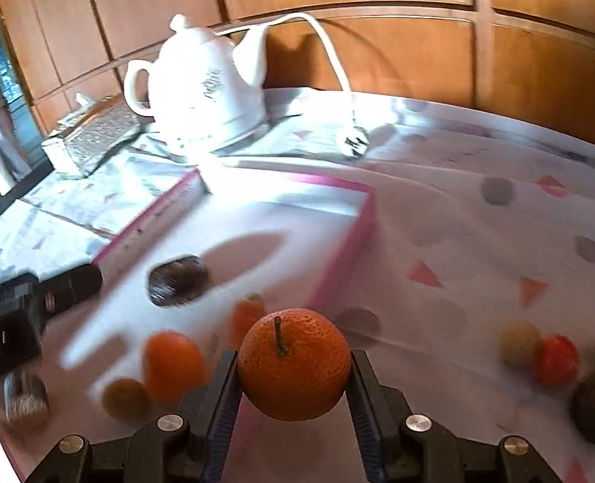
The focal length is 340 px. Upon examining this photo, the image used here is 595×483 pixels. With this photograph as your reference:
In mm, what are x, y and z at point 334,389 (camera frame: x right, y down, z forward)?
(12, 46, 97)

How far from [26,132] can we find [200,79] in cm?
327.4

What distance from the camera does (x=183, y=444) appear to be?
6.9 cm

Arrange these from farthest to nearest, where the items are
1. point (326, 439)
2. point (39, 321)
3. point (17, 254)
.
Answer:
1. point (17, 254)
2. point (326, 439)
3. point (39, 321)

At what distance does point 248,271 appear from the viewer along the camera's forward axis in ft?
0.793

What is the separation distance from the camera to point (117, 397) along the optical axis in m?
0.154

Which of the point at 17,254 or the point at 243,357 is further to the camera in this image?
the point at 17,254

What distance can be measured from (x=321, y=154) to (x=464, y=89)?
8.23 inches

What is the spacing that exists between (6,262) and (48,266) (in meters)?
0.134

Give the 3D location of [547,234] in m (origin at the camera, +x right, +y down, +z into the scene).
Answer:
(0.206, -0.010, 0.224)

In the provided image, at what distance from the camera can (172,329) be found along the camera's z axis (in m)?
0.212

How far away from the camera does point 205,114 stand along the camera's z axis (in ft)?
1.247

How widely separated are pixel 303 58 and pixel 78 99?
42.7cm

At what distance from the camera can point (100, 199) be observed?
1.352 ft

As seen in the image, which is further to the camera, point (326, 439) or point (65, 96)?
point (65, 96)

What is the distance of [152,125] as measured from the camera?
59.5 centimetres

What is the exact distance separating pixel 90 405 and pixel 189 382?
8.9 cm

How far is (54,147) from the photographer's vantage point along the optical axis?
1.571ft

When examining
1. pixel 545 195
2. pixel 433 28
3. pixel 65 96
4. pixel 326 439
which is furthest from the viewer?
pixel 65 96

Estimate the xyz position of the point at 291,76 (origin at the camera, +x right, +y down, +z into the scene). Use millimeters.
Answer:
(-8, -253, 473)

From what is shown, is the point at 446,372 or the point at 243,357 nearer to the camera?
the point at 243,357

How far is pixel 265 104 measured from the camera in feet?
1.585

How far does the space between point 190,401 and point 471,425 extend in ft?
0.455
